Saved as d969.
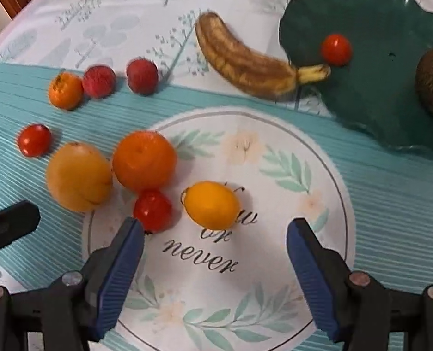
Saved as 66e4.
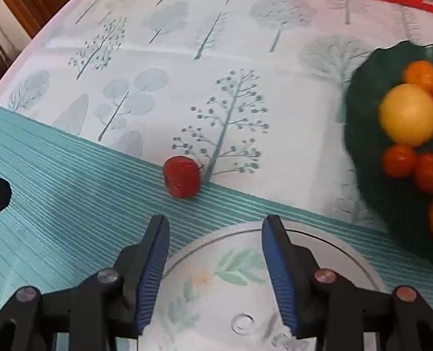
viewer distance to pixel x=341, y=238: 20 cm
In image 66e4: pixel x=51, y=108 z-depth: 32 cm
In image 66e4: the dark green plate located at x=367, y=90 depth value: 22 cm
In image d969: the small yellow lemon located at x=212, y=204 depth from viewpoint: 18 cm
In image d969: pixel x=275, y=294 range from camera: 17 cm
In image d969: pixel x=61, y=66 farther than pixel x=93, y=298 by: 23 cm
